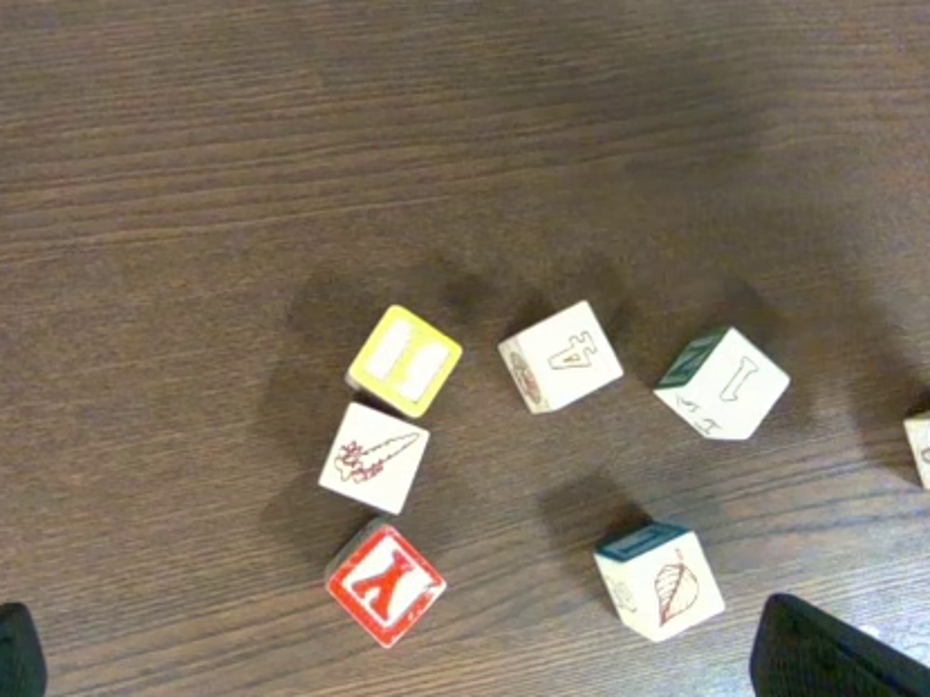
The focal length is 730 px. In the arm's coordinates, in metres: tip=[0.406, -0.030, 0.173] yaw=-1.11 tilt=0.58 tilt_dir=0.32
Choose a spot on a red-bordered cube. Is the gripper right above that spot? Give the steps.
Red-bordered cube: pixel (384, 581)
Where the gripper would land: (358, 536)
Gap right in the picture: about 0.009 m
Gap up in the picture: about -0.014 m
Picture right, in the arm's axes = (cos(yaw), sin(yaw)) = (cos(-1.11), sin(-1.11)) = (0.445, -0.896)
Picture up, in the arm's axes = (-sin(yaw), cos(yaw)) = (0.896, 0.445)
Move = gap right * picture right + gap up * picture up = 0.009 * (0.445, -0.896) + (-0.014) * (0.896, 0.445) = (-0.009, -0.014) m
New position = tip + move = (0.406, -0.030) + (-0.009, -0.014) = (0.397, -0.044) m
Distance to move = sqrt((-0.009)^2 + (-0.014)^2) = 0.017 m
Lined up (within 0.02 m)? 0.017 < 0.02, so yes
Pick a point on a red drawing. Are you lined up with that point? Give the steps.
Red drawing: pixel (352, 460)
Where the gripper would land: (358, 536)
Gap right in the picture: about -0.002 m
Gap up in the picture: about 0.025 m
Picture right, in the arm's axes = (cos(yaw), sin(yaw)) = (cos(-1.11), sin(-1.11)) = (0.445, -0.896)
Picture up, in the arm's axes = (-sin(yaw), cos(yaw)) = (0.896, 0.445)
Move = gap right * picture right + gap up * picture up = -0.002 * (0.445, -0.896) + 0.025 * (0.896, 0.445) = (0.022, 0.013) m
New position = tip + move = (0.406, -0.030) + (0.022, 0.013) = (0.428, -0.017) m
Distance to move = sqrt(0.022^2 + 0.013^2) = 0.026 m
Lined up (within 0.02 m)? 0.026 >= 0.02, so no
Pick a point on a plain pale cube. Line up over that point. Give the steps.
Plain pale cube: pixel (722, 384)
Where the gripper would land: (358, 536)
Gap right in the picture: about 0.132 m
Gap up in the picture: about 0.055 m
Picture right, in the arm's axes = (cos(yaw), sin(yaw)) = (cos(-1.11), sin(-1.11)) = (0.445, -0.896)
Picture up, in the arm's axes = (-sin(yaw), cos(yaw)) = (0.896, 0.445)
Move = gap right * picture right + gap up * picture up = 0.132 * (0.445, -0.896) + 0.055 * (0.896, 0.445) = (0.108, -0.094) m
New position = tip + move = (0.406, -0.030) + (0.108, -0.094) = (0.514, -0.124) m
Distance to move = sqrt(0.108^2 + (-0.094)^2) = 0.143 m
Already lined up (within 0.02 m)? 0.143 >= 0.02, so no
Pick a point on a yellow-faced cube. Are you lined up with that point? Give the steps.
Yellow-faced cube: pixel (408, 357)
Where the gripper would land: (358, 536)
Gap right in the picture: about 0.016 m
Gap up in the picture: about 0.062 m
Picture right, in the arm's axes = (cos(yaw), sin(yaw)) = (cos(-1.11), sin(-1.11)) = (0.445, -0.896)
Picture up, in the arm's axes = (-sin(yaw), cos(yaw)) = (0.896, 0.445)
Move = gap right * picture right + gap up * picture up = 0.016 * (0.445, -0.896) + 0.062 * (0.896, 0.445) = (0.063, 0.013) m
New position = tip + move = (0.406, -0.030) + (0.063, 0.013) = (0.469, -0.017) m
Distance to move = sqrt(0.063^2 + 0.013^2) = 0.064 m
Lined up (within 0.02 m)? 0.064 >= 0.02, so no
